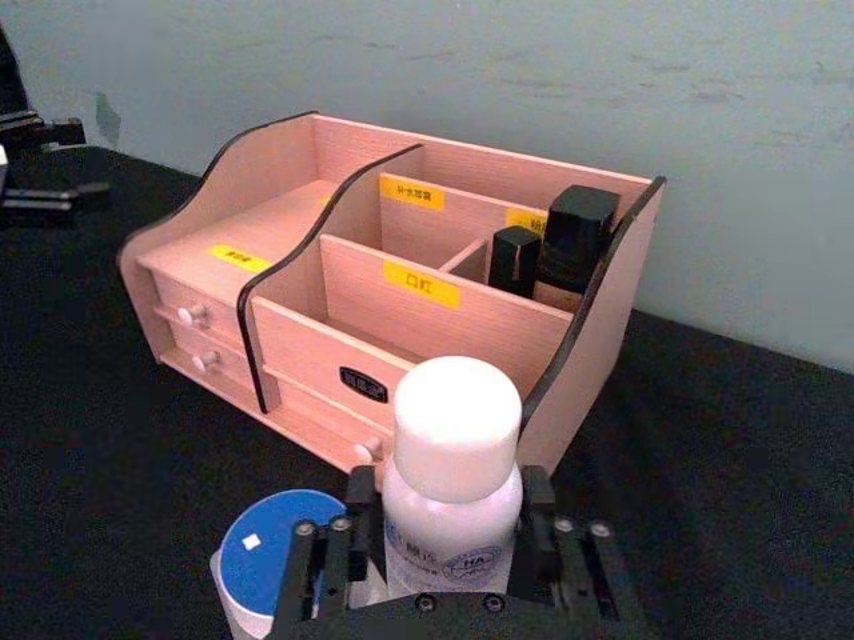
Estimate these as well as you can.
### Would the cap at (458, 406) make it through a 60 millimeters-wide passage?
yes

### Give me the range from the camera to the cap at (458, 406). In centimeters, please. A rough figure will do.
13 centimeters

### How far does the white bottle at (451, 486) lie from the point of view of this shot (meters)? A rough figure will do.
0.13 meters

